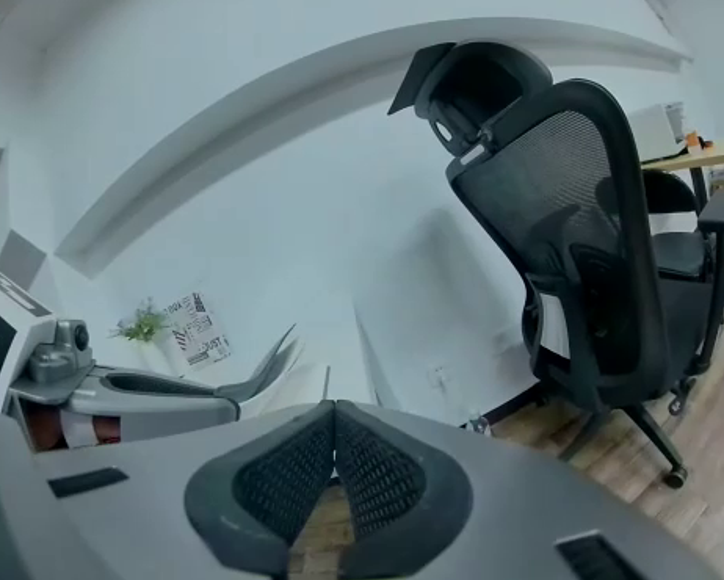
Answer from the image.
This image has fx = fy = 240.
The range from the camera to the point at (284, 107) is 66.4 cm.
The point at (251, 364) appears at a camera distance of 78.1 cm.
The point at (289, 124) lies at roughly 67.6 cm from the camera.
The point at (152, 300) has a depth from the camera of 67.5 cm.
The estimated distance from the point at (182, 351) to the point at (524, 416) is 139.0 cm.
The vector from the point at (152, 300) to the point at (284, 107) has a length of 84.7 cm.
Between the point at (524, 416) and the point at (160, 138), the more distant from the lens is the point at (524, 416).
